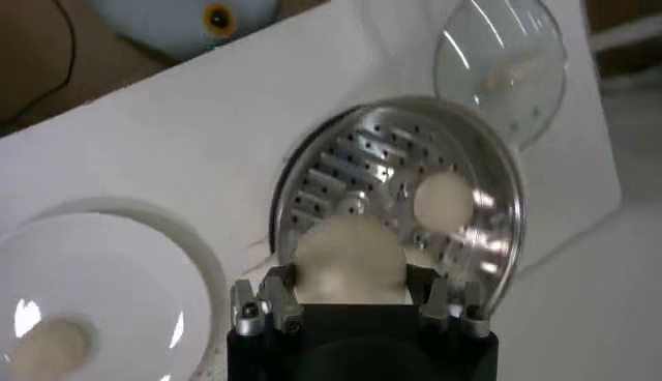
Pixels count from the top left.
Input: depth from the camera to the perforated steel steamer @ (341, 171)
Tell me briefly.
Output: It's about 38.1 cm away.
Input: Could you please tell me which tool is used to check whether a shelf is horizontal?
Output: A spirit level
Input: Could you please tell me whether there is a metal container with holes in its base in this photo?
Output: Yes, there is a metal container with holes in its base.
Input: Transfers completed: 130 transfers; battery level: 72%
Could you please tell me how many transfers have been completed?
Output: 130 transfers
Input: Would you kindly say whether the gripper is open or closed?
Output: The gripper is partly open, with its jaws apart around a pale, rounded item.
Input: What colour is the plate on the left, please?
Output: The plate on the left is white.
